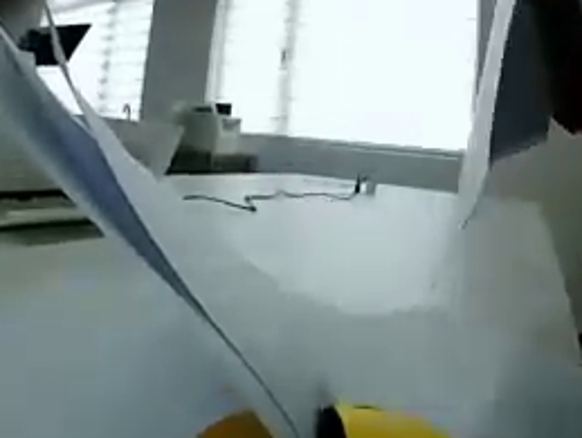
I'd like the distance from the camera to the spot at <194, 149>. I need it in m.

About 2.581 metres.

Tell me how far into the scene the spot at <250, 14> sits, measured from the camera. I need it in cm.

Close to 295.1 centimetres.

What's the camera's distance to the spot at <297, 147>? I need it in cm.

Roughly 283.7 centimetres.

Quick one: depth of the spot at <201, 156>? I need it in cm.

It's about 256.2 centimetres away.

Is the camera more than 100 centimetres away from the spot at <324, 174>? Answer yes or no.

Yes.

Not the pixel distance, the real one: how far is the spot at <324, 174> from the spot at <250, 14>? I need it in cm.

That's roughly 121.1 centimetres.

